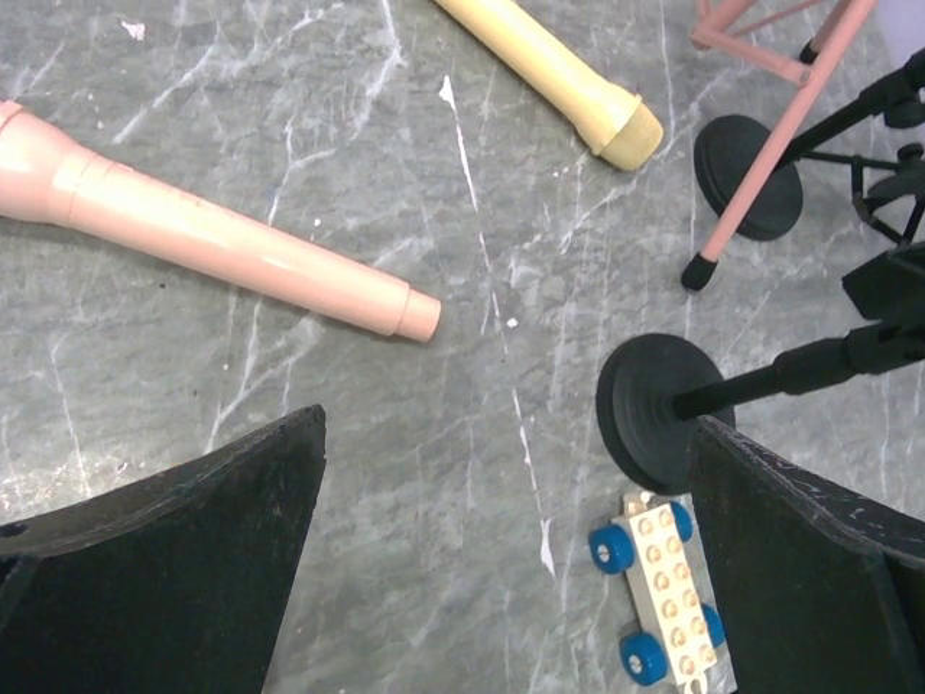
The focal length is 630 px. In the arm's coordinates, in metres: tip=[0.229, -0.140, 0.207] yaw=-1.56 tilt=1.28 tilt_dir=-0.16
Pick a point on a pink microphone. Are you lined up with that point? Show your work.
Pink microphone: pixel (2, 159)
Spot straight below the gripper: (327, 504)
Gap right in the image ≈ -0.152 m
Gap up in the image ≈ 0.120 m
Image right, in the arm's axes = (cos(yaw), sin(yaw)) = (cos(-1.56), sin(-1.56)) = (0.011, -1.000)
Image up, in the arm's axes = (-sin(yaw), cos(yaw)) = (1.000, 0.011)
Move = gap right · image right + gap up · image up = -0.152 · (0.011, -1.000) + 0.120 · (1.000, 0.011) = (0.118, 0.153) m
Goal = tip + move = (0.229, -0.140) + (0.118, 0.153) = (0.347, 0.013) m
Distance to move = √(0.118² + 0.153²) = 0.193 m
Lined up (within 0.02 m)? 0.193 ≥ 0.02, so no
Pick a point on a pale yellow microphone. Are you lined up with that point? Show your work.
Pale yellow microphone: pixel (614, 122)
Spot straight below the gripper: (327, 504)
Gap right in the image ≈ 0.152 m
Gap up in the image ≈ 0.260 m
Image right, in the arm's axes = (cos(yaw), sin(yaw)) = (cos(-1.56), sin(-1.56)) = (0.011, -1.000)
Image up, in the arm's axes = (-sin(yaw), cos(yaw)) = (1.000, 0.011)
Move = gap right · image right + gap up · image up = 0.152 · (0.011, -1.000) + 0.260 · (1.000, 0.011) = (0.262, -0.149) m
Goal = tip + move = (0.229, -0.140) + (0.262, -0.149) = (0.491, -0.289) m
Distance to move = √(0.262² + (-0.149)²) = 0.301 m
Lined up (within 0.02 m)? 0.301 ≥ 0.02, so no
